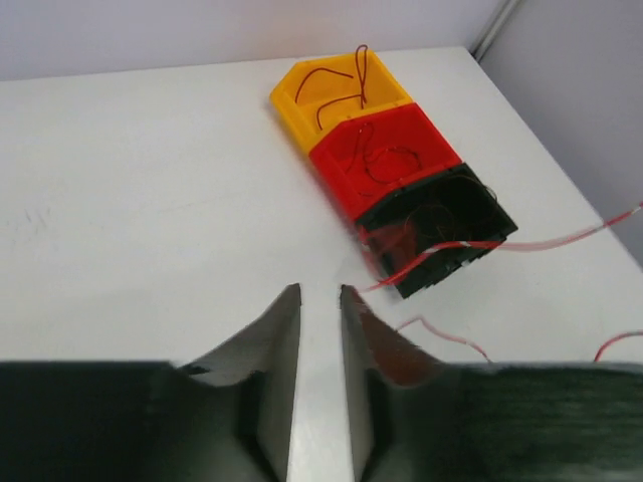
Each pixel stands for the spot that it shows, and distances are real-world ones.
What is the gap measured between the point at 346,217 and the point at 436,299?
0.166 metres

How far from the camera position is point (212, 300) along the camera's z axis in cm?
45.2

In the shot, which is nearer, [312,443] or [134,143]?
[312,443]

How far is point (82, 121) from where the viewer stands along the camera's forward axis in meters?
0.520

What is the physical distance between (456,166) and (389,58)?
33.1cm

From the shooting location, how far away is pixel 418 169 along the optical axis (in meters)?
0.614

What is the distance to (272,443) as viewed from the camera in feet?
0.212

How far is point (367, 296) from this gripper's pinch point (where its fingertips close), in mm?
361

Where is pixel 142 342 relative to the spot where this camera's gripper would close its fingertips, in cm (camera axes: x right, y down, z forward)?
(-18.9, 8.4, 26.2)

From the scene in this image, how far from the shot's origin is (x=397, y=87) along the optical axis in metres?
0.596

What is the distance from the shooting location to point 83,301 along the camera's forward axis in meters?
0.416

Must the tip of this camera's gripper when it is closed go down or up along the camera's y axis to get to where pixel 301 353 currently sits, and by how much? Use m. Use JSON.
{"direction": "down", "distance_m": 0.104}

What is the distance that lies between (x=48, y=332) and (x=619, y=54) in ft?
2.987

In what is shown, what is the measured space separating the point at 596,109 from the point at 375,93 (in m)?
0.414

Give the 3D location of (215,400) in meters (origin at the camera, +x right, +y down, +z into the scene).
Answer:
(-0.012, 0.017, 0.043)

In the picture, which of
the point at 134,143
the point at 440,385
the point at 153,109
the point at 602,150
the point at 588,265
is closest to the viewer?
the point at 440,385

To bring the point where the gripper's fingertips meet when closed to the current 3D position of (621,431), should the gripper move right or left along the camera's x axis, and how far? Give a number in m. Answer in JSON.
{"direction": "right", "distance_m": 0.024}

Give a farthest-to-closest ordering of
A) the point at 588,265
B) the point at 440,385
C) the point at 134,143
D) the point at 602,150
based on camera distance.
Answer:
the point at 602,150 → the point at 588,265 → the point at 134,143 → the point at 440,385

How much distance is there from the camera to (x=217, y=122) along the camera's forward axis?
1.890 ft

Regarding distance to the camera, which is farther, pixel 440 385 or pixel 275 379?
pixel 275 379

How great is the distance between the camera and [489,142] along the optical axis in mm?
712

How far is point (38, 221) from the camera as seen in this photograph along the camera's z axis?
0.445m

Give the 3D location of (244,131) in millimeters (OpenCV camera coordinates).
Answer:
(-117, -171, 581)

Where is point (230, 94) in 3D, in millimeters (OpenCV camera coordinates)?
(-144, -235, 607)

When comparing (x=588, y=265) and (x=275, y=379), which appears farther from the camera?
(x=588, y=265)

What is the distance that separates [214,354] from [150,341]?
37.7 cm

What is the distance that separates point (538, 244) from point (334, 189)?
345 mm
